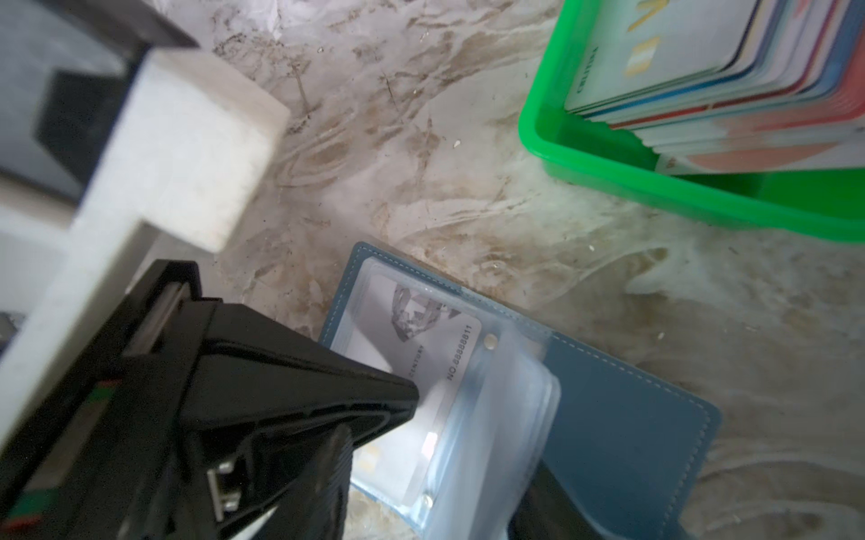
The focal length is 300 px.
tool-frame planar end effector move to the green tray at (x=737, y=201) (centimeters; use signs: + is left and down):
(-8.4, -6.6)
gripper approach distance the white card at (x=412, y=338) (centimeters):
5.5
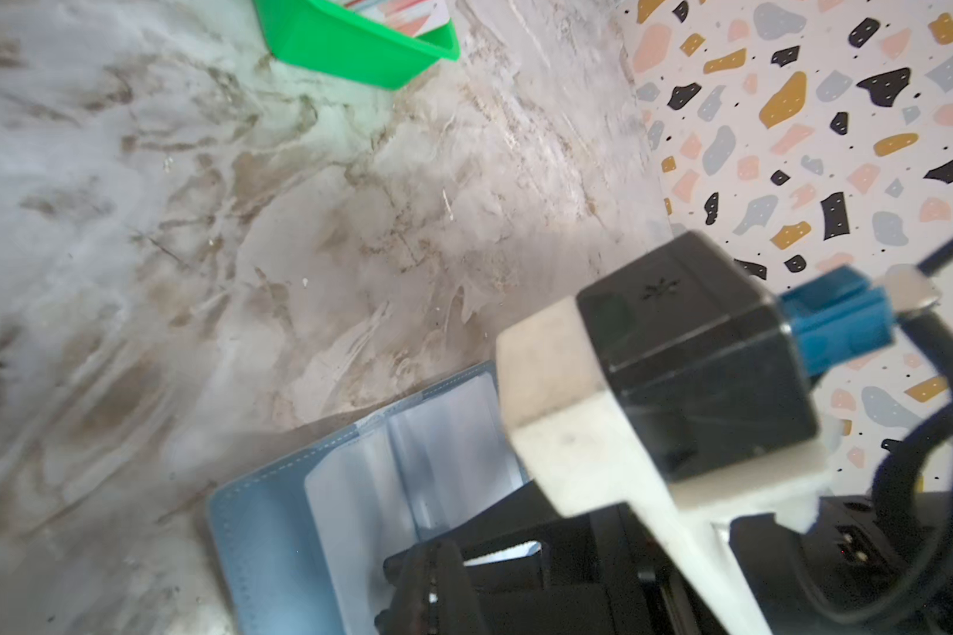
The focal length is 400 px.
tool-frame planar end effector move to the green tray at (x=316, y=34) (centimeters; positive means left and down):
(4.8, -12.0)
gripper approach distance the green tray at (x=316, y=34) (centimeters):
13.6
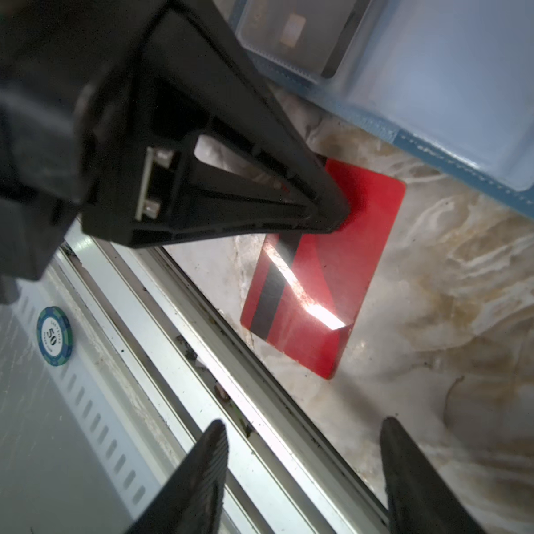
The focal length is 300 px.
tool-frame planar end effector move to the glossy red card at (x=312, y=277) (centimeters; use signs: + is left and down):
(-0.2, -2.3)
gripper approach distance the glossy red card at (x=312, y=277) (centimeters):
5.6
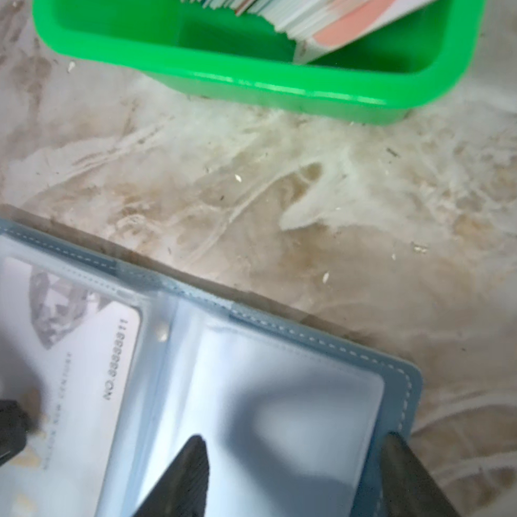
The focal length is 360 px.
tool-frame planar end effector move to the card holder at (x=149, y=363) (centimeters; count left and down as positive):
(4.9, -0.5)
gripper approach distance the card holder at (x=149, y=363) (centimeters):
2.7
